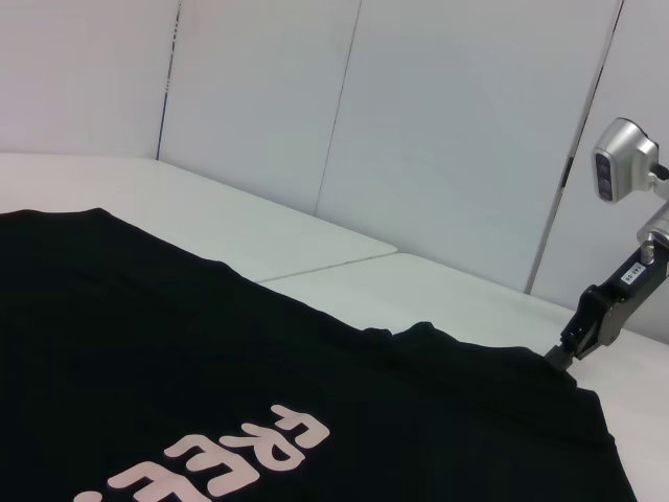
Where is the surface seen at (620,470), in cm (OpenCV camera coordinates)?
(20.7, 15.2, 45.4)

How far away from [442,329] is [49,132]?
2.389 feet

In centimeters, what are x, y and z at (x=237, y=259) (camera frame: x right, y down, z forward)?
(-10.5, 0.6, 74.8)

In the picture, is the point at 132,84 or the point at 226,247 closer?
the point at 226,247

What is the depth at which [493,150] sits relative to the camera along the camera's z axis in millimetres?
898

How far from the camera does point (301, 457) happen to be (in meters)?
0.389

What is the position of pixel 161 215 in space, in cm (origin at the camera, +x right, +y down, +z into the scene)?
(-22.2, -5.2, 85.4)

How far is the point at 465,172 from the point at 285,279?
13.84 inches

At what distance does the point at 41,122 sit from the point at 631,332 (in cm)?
92.0

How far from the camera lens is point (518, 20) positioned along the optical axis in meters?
0.858

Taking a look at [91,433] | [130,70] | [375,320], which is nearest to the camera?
[91,433]

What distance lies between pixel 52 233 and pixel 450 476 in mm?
482

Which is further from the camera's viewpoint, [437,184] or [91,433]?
[437,184]

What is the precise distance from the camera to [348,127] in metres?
1.012

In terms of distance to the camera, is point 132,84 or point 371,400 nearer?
point 371,400

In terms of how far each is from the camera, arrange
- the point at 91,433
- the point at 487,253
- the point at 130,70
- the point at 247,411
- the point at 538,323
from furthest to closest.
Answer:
the point at 130,70, the point at 487,253, the point at 538,323, the point at 247,411, the point at 91,433

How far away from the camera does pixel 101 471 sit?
33.7 centimetres

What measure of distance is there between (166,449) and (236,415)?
61 mm

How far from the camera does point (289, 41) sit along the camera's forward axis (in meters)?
1.045

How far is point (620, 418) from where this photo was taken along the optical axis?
555 mm

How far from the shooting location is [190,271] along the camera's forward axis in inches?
25.81

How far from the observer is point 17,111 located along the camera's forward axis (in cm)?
98.4

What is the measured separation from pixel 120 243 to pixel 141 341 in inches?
9.18
